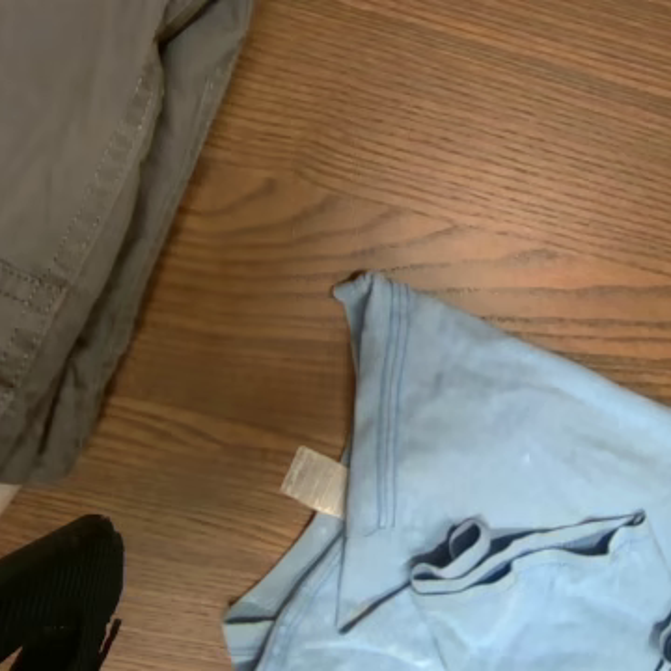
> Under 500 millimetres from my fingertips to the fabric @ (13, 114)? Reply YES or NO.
YES
